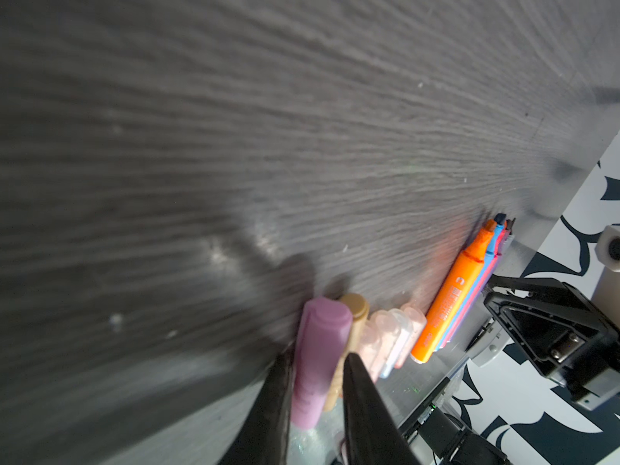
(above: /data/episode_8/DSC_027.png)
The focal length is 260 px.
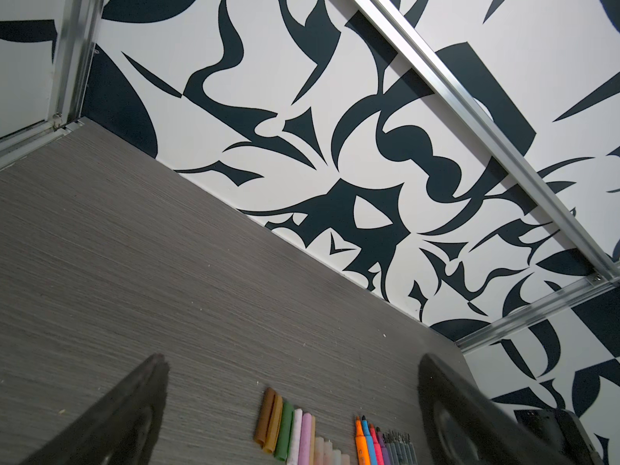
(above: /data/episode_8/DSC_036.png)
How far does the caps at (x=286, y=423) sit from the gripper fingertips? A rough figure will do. 0.30 meters.
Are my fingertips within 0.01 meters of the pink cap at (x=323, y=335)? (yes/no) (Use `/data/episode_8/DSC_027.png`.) No.
